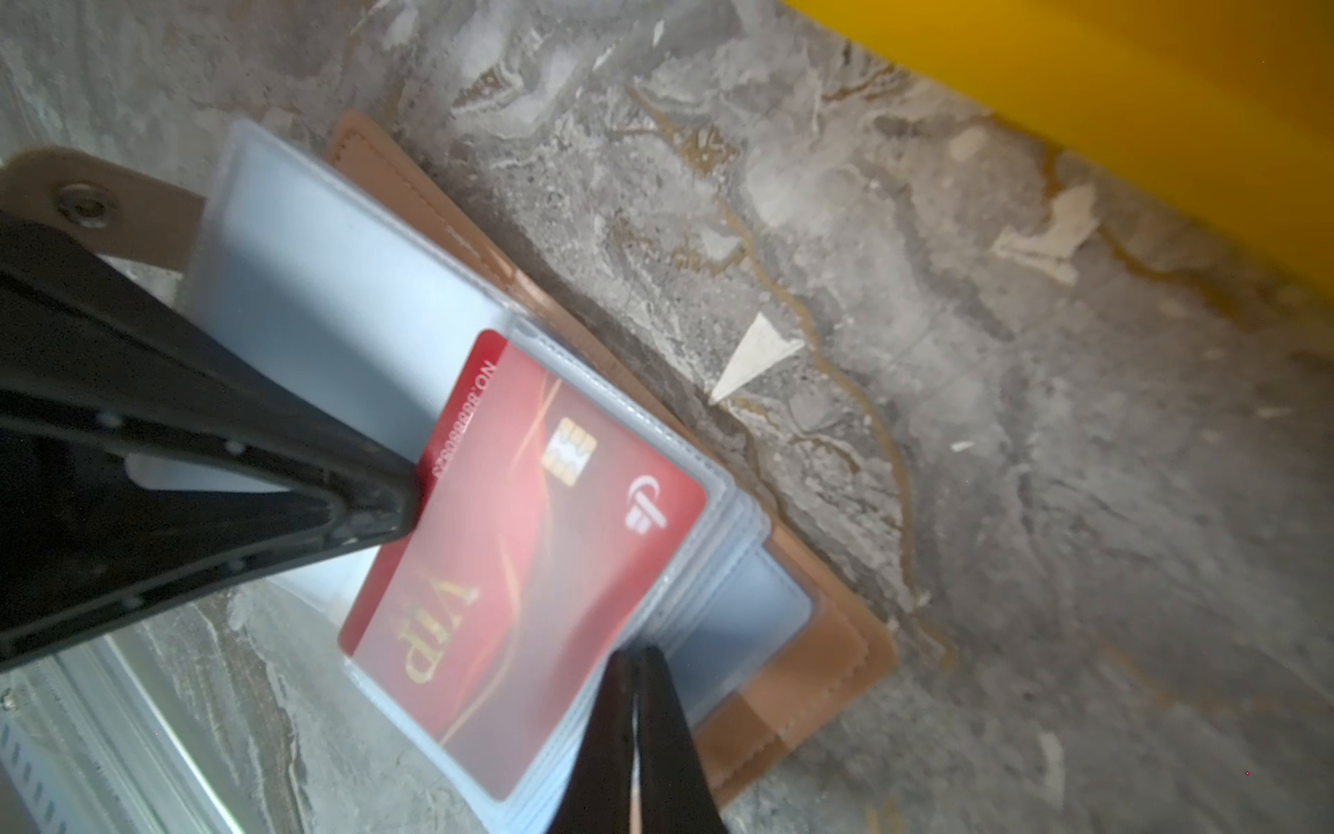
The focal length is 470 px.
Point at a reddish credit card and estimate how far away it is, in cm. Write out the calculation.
Position in the image: (493, 609)
Edge pixels: (422, 513), (611, 646)
Size in the image = √((611 − 422)² + (646 − 513)²) = 231 px
Real size ≈ 4.7 cm
Distance = focal length × real size ÷ size in the image = 470 × 4.7 ÷ 231 = 9.6 cm
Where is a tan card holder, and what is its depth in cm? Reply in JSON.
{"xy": [747, 731], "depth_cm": 9.6}
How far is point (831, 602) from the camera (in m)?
0.090
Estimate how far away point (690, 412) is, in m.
0.096
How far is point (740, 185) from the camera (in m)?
0.089
